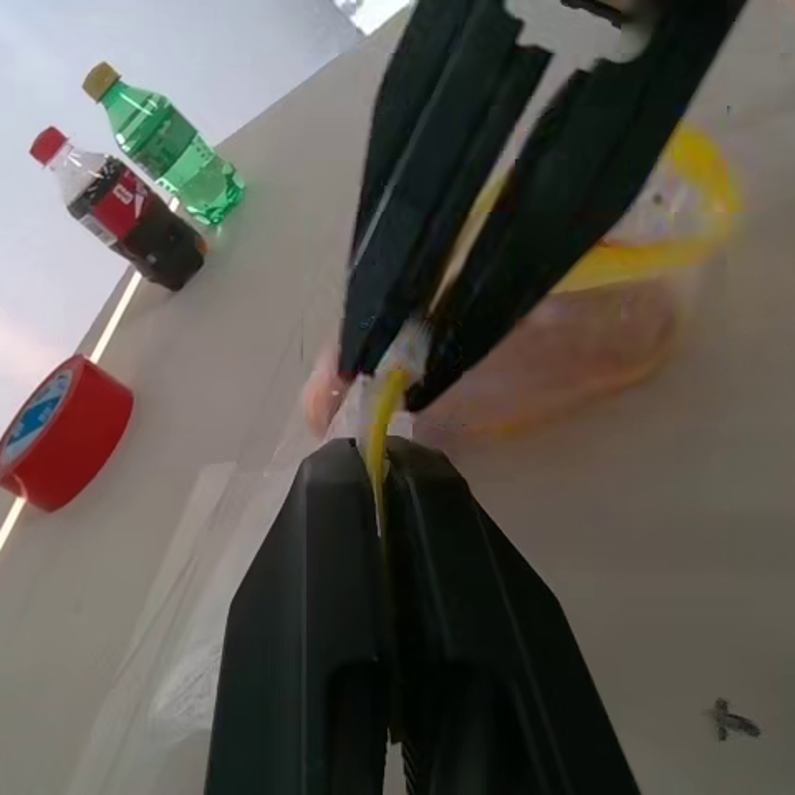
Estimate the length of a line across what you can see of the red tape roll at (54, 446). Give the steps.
Actual size ≈ 10.2 cm
Opposite edges: (21, 495), (105, 373)
Size in the image = √((105 - 21)² + (495 - 373)²) = 148 px
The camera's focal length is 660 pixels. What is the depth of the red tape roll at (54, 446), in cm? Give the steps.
Depth = focal length × actual size / size in the image = 660 × 10.2 / 148 = 45.5 cm
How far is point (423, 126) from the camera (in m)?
0.088
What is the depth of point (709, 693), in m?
0.119
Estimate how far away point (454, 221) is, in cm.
8.9
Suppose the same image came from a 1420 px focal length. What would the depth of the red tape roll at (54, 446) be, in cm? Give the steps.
Depth = focal length × actual size / size in the image = 1420 × 10.2 / 148 = 97.9 cm
